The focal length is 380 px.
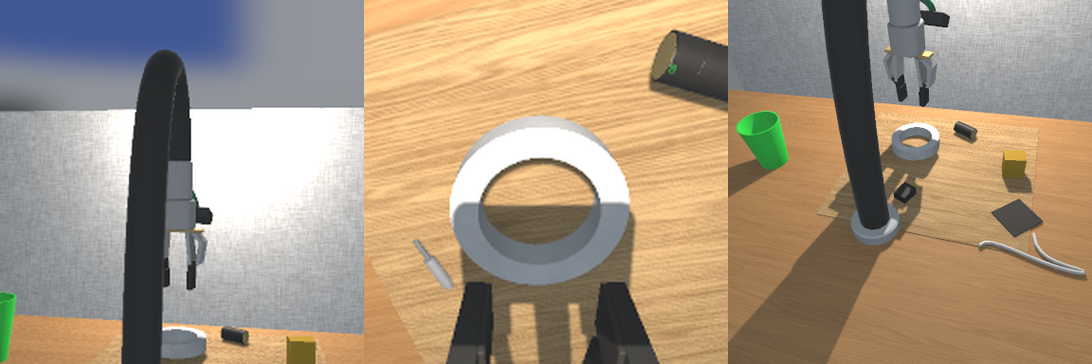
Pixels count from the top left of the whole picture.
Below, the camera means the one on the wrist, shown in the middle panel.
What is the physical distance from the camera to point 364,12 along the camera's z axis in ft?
0.672

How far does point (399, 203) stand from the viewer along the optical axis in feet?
0.821

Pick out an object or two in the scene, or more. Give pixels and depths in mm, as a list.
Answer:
- battery (707, 67): 204 mm
- plug (435, 267): 265 mm

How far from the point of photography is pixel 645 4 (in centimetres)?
21.4

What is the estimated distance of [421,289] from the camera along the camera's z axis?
282 mm

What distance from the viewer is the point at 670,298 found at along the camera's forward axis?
302 millimetres

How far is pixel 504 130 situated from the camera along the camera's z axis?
220 mm
